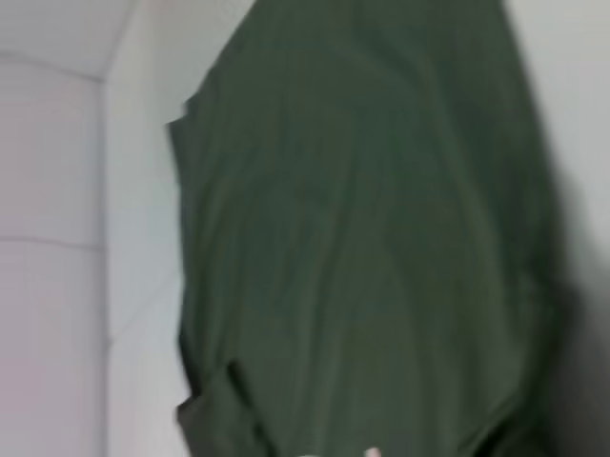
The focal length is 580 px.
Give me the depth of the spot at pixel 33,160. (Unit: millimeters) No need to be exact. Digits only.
1100

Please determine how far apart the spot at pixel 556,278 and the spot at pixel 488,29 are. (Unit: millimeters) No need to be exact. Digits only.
157

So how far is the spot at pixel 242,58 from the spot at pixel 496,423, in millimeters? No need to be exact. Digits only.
484

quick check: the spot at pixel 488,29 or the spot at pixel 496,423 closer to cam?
spot at pixel 496,423

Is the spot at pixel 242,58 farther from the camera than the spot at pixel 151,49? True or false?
False.

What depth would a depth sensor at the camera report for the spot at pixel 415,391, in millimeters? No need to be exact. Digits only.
355

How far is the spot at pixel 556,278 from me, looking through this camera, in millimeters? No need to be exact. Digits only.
290

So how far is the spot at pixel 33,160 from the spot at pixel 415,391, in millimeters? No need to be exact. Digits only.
976

